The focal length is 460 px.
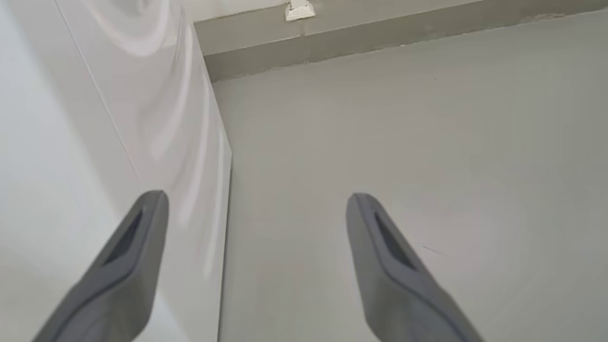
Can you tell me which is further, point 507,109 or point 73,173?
point 507,109

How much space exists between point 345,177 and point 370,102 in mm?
197

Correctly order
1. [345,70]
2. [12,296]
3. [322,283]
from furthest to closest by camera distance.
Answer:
[345,70], [322,283], [12,296]

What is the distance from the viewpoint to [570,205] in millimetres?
601

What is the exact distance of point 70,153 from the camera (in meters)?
0.27

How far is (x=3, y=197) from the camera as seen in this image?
0.29m

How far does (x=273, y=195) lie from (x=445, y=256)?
0.817 feet

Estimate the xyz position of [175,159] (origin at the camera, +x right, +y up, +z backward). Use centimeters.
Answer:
(-13.0, 1.2, -45.2)

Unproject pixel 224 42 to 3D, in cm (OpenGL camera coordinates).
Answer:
(-17.3, 28.0, -96.9)

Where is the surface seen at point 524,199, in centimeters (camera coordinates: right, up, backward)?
(27.4, -3.4, -61.9)

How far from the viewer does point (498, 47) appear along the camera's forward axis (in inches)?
35.78

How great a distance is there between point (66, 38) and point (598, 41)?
910 millimetres

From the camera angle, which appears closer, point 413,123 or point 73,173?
point 73,173

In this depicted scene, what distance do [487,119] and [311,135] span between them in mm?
275

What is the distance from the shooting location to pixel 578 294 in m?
0.51

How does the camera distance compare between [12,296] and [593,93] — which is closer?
[12,296]

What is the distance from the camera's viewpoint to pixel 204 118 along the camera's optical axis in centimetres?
59.4

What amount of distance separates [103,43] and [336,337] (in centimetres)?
37.7

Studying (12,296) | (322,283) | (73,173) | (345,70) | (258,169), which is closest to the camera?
(73,173)

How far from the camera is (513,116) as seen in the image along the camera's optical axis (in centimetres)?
74.7

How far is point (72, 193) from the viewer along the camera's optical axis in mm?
293

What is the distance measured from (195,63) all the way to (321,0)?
0.57 meters

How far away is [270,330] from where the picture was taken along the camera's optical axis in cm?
52.5
